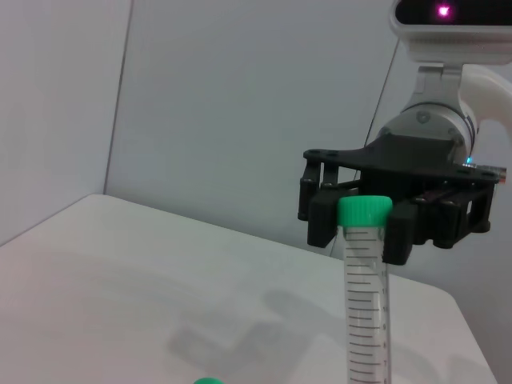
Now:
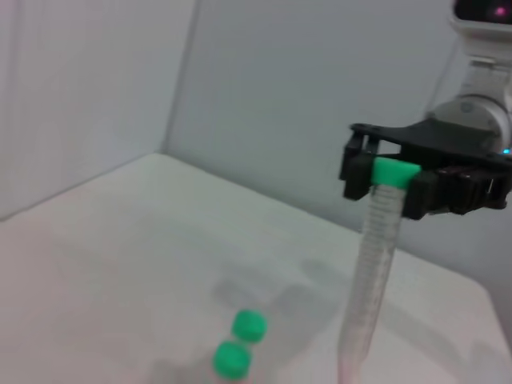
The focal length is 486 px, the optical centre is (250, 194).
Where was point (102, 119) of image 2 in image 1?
[27, 164]
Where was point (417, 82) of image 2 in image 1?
[361, 94]
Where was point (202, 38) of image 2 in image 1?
[134, 66]
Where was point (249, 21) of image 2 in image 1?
[181, 44]
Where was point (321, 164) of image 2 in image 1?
[273, 186]
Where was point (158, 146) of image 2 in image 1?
[97, 184]
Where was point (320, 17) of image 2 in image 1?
[255, 35]
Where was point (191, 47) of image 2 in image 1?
[123, 77]
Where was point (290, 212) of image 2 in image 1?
[247, 240]
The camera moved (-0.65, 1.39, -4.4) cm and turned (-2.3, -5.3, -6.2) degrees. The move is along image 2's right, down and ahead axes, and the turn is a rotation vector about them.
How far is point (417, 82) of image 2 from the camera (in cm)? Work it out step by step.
Same point in image 1: (361, 94)
Lens distortion: small
With the camera's turn undone = (361, 94) rotated by (2.3, 5.3, 6.2) degrees = (422, 86)
Shift in x = 422 - 417 = 5 px, too small to triangulate
Depth by eye ≈ 71.2 cm
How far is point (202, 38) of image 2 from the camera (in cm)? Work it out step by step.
Same point in image 1: (134, 66)
Lens distortion: small
With the camera's turn undone = (134, 66) rotated by (2.3, 5.3, 6.2) degrees = (195, 38)
Shift in x = 195 - 202 = -7 px, too small to triangulate
Depth by eye ≈ 78.3 cm
